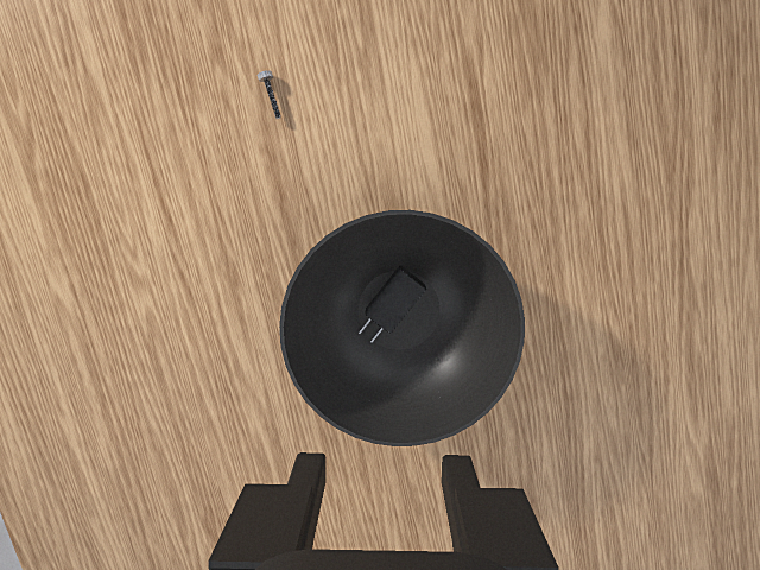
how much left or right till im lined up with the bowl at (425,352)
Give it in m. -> Just about 0.036 metres to the right.
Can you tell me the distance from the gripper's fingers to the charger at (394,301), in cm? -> The fingertips are 21.4 centimetres from the charger at (394,301).
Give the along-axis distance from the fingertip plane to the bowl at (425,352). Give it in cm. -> 24.0 centimetres more.
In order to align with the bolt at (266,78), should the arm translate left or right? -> Confirmed: left.
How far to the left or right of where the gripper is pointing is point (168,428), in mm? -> Maybe 203 millimetres to the left.
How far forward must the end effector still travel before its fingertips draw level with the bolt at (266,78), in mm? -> Estimated 243 millimetres.
